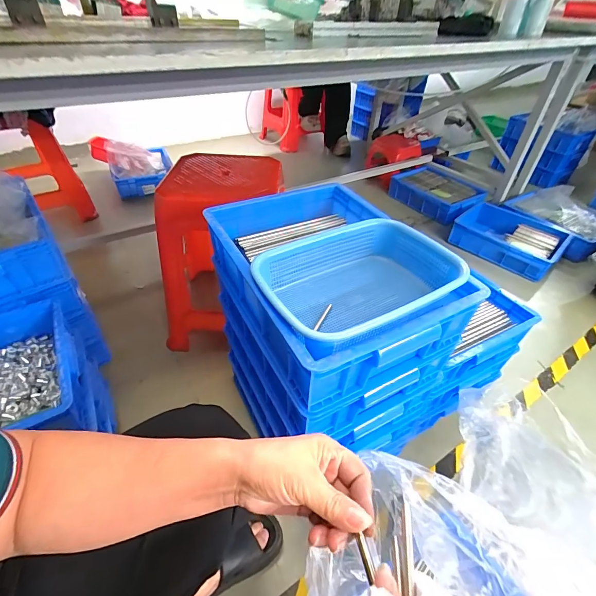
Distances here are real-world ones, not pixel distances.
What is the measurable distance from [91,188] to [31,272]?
130.4cm

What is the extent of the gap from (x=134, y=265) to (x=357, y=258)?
3.437 feet

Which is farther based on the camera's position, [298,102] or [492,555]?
[298,102]

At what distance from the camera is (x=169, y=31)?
1.973 ft

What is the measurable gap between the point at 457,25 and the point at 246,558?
5.259ft

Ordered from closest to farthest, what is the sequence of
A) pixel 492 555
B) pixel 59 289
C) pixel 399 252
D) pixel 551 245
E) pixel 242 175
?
1. pixel 492 555
2. pixel 399 252
3. pixel 59 289
4. pixel 242 175
5. pixel 551 245

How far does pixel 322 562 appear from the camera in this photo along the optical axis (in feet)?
1.793

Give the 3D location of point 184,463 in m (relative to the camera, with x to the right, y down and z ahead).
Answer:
(-0.097, 0.142, 0.287)

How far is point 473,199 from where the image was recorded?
1.648 meters

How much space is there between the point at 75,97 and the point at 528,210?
181.5 centimetres

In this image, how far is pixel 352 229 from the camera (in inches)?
22.87

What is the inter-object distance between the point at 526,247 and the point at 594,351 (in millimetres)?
462

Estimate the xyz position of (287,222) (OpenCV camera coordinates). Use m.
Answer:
(-0.023, -0.161, 0.716)

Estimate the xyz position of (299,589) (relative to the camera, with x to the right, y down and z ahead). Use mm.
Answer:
(3, 540, 622)

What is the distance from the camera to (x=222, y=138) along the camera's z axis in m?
2.356

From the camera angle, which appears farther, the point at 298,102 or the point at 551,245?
the point at 298,102

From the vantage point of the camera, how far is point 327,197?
28.05 inches

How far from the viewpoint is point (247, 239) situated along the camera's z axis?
65.6 cm

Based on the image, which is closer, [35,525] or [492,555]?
[35,525]

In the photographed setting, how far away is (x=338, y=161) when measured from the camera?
2.319 meters

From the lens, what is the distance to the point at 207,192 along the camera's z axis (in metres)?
0.777

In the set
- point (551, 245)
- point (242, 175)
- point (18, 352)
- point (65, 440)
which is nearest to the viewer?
point (65, 440)

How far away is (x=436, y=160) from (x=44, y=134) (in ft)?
6.463
